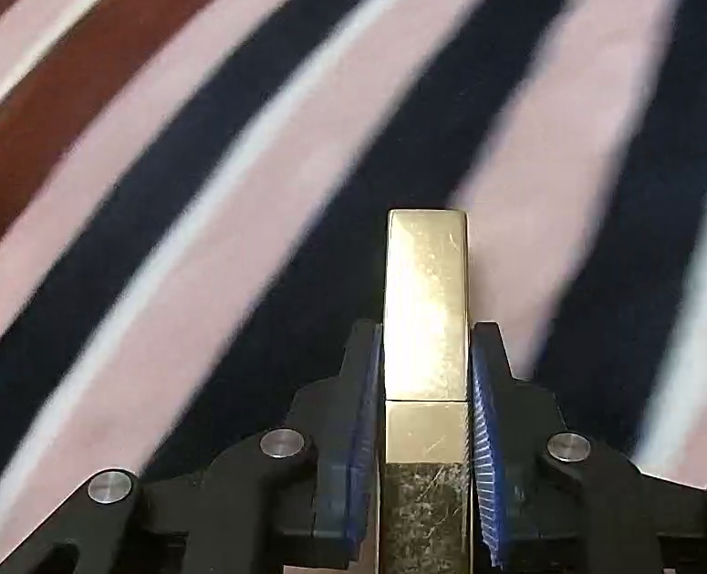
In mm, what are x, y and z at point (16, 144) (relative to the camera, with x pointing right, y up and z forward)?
(-143, 53, 200)

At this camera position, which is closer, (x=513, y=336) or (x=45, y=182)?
(x=513, y=336)

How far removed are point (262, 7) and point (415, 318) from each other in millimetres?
149

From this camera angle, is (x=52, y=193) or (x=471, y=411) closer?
(x=471, y=411)

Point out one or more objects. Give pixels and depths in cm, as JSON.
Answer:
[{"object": "slim gold rectangular case", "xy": [426, 396], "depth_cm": 11.5}]

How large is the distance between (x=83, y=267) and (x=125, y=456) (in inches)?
2.46

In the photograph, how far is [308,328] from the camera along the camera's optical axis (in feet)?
0.463

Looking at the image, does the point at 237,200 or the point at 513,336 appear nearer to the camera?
the point at 513,336

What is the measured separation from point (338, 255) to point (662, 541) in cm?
10.5

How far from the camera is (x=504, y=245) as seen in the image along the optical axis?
0.455 ft

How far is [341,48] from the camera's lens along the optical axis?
181 mm

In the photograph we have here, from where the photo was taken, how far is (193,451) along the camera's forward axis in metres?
0.133

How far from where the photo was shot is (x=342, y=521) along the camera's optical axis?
74mm

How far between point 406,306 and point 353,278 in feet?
0.079

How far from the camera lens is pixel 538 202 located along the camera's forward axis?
14.1 cm

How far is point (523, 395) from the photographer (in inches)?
3.73

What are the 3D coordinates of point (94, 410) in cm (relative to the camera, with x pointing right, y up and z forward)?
(-7.2, -3.6, 14.3)

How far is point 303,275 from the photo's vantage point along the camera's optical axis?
14.7 cm
